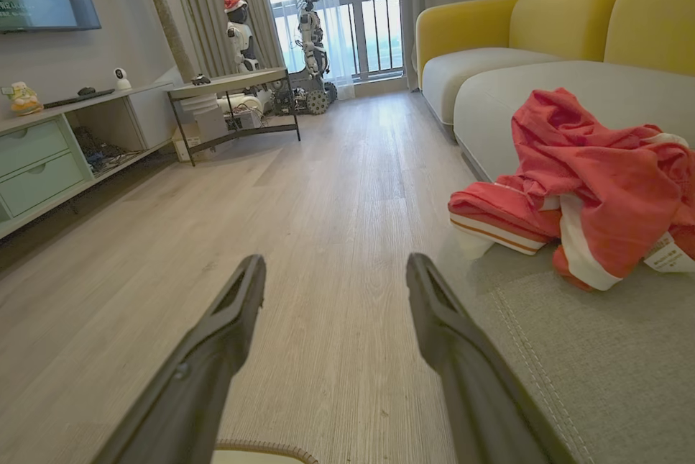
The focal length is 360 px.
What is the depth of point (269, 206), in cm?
150.1
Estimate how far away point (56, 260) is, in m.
1.387
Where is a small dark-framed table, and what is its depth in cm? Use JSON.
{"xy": [243, 80], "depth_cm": 207.7}
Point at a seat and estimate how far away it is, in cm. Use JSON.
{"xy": [665, 366], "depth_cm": 22.7}
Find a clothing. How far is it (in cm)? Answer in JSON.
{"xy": [600, 185], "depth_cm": 27.9}
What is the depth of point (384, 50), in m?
3.564
